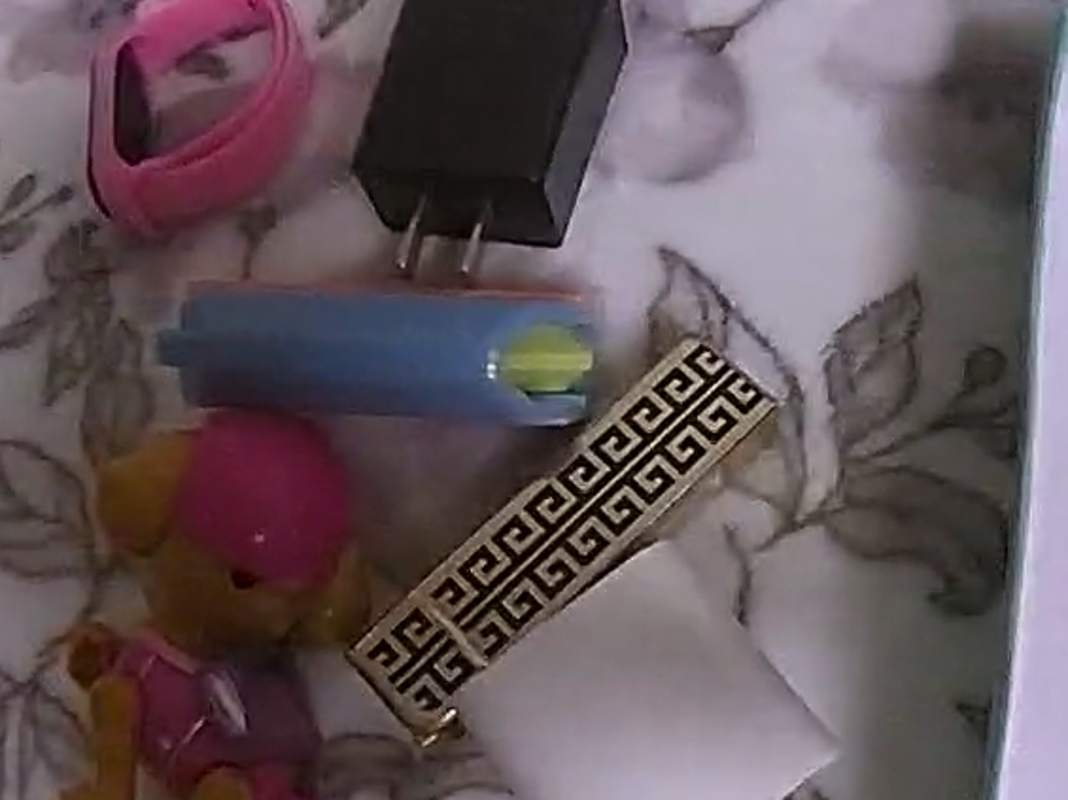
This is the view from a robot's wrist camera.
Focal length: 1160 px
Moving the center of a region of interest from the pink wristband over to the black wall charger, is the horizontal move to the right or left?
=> right
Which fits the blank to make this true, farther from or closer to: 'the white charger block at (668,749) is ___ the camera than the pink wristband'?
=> closer to
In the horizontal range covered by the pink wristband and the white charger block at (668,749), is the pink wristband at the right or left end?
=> left
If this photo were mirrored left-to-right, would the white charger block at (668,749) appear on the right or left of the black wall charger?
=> left
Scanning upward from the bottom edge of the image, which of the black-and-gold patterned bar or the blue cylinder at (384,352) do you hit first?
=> the black-and-gold patterned bar
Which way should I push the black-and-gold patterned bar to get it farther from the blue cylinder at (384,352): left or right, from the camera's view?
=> right
